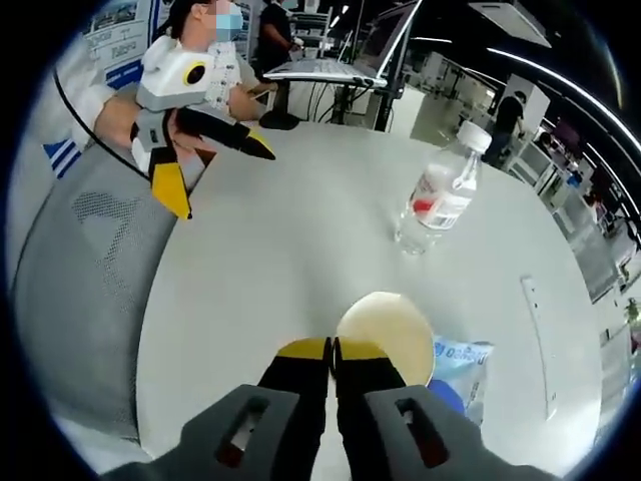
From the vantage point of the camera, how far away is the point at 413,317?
0.12 metres

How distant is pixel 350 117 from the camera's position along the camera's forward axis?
85.69 inches

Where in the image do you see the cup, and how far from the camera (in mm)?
[391,336], 114 mm

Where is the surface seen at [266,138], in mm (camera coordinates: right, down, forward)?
(-136, -225, 397)

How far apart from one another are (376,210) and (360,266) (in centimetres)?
10.1

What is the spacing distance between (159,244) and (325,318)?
0.24m

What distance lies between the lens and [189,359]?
0.15m

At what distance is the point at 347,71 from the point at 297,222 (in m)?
0.40

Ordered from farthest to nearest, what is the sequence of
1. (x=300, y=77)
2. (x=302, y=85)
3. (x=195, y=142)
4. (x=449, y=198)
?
(x=302, y=85) → (x=300, y=77) → (x=195, y=142) → (x=449, y=198)

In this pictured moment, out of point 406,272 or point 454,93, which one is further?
point 454,93

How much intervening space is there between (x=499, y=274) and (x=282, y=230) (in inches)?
13.75

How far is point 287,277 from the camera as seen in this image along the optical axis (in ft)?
0.72

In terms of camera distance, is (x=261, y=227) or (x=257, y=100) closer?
(x=261, y=227)

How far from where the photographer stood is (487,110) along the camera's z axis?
8.191 feet

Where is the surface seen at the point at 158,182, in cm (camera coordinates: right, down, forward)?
(-12.8, -4.6, 11.4)

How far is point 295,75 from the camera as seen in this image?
0.33 metres

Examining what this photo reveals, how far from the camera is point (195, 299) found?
185 millimetres

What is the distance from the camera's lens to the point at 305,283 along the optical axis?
0.22 meters

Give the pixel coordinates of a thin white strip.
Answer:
(542, 341)

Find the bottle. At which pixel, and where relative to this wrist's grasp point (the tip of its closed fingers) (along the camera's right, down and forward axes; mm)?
(436, 195), offset (92, -102, 56)

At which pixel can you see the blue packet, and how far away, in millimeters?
[463,361], 167 millimeters
